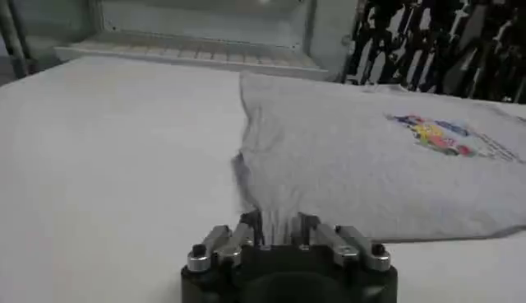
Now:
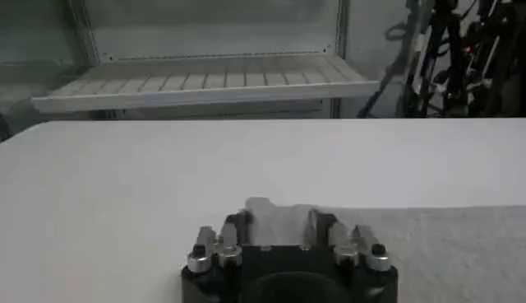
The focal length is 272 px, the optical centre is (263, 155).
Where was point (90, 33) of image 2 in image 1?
[99, 4]
